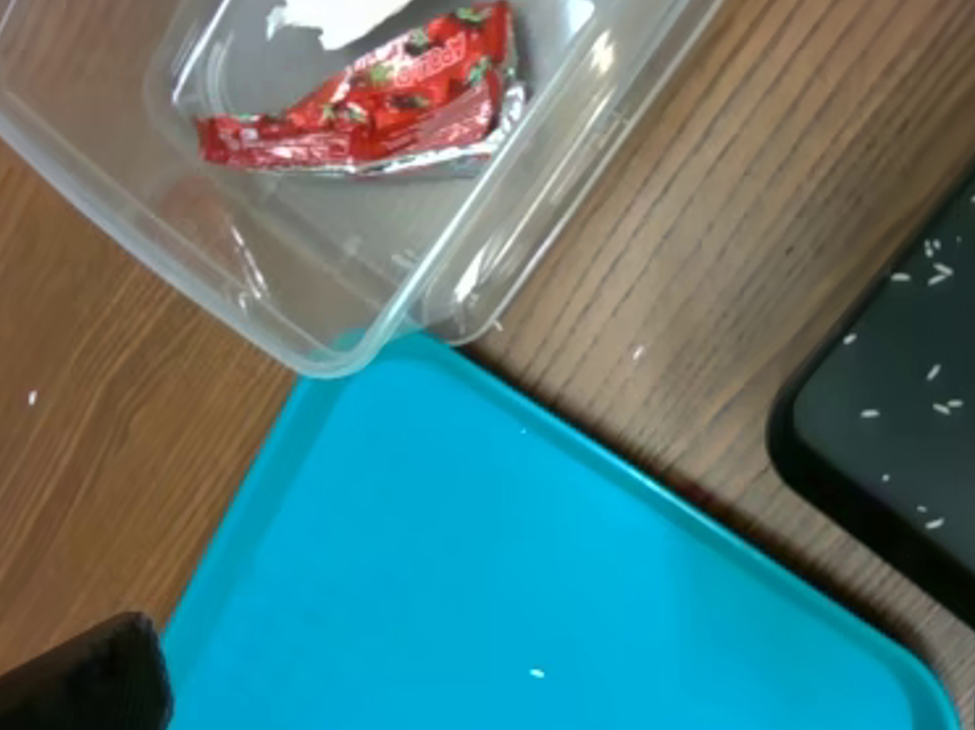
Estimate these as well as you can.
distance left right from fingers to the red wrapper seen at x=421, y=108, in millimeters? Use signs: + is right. -58
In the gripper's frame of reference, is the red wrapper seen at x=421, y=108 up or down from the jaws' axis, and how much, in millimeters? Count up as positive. 20
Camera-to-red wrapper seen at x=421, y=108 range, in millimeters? 326
